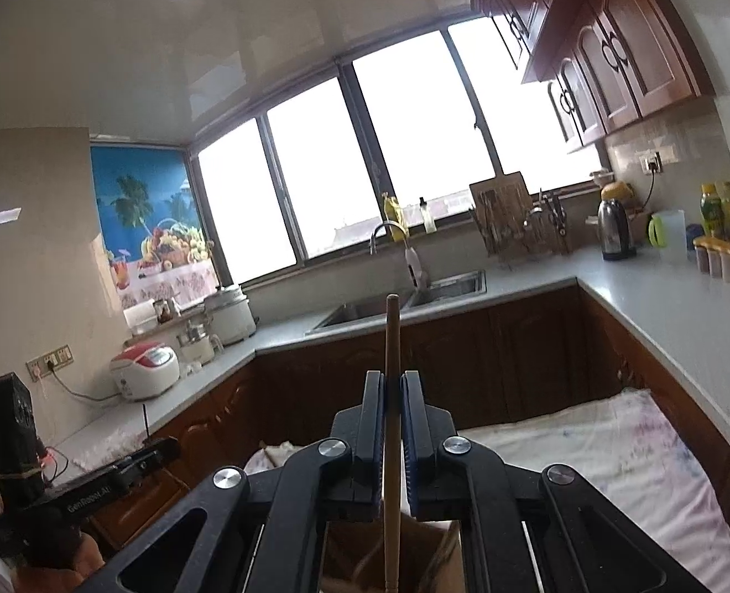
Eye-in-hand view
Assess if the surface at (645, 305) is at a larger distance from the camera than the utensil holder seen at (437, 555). yep
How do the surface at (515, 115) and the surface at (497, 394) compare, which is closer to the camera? Looks like the surface at (497, 394).
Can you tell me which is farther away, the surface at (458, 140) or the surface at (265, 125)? The surface at (265, 125), it's more distant.
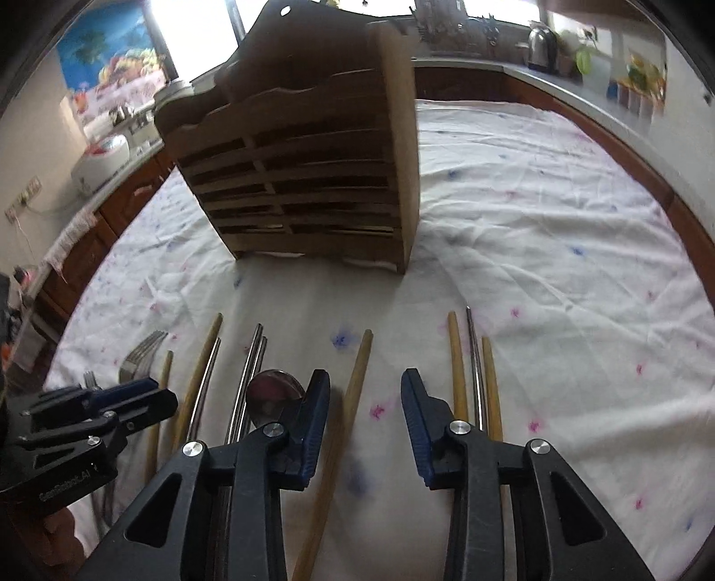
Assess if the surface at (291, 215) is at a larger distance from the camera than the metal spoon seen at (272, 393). yep
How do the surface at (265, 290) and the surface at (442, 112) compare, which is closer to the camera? Looks like the surface at (265, 290).
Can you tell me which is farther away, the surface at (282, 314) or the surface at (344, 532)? The surface at (282, 314), it's more distant.
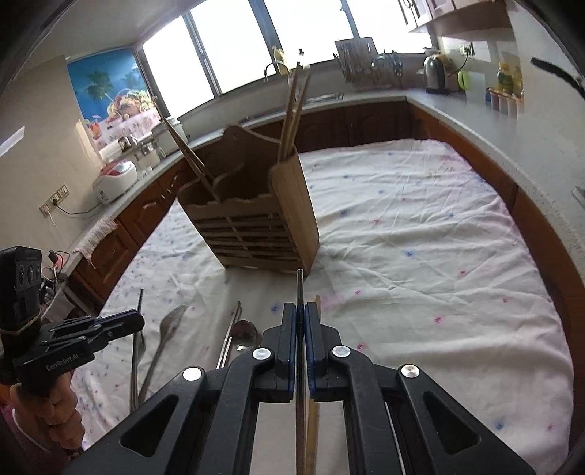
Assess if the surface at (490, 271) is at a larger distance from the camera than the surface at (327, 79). nope
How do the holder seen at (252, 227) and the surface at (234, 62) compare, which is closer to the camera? Looks like the holder seen at (252, 227).
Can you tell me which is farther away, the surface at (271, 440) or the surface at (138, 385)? The surface at (138, 385), it's more distant.
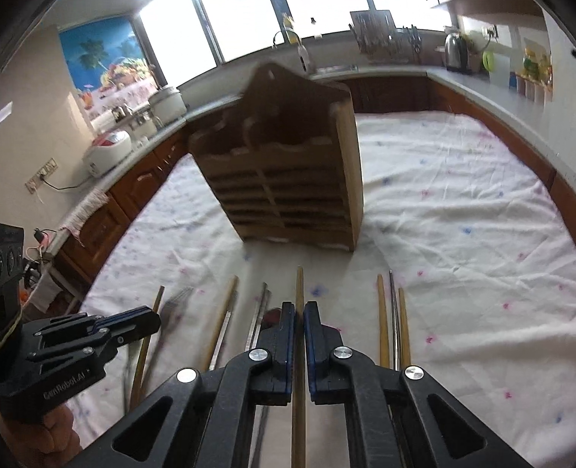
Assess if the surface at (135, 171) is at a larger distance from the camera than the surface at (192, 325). yep
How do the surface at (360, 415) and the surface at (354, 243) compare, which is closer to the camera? Looks like the surface at (360, 415).
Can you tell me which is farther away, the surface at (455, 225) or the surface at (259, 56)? The surface at (259, 56), it's more distant.
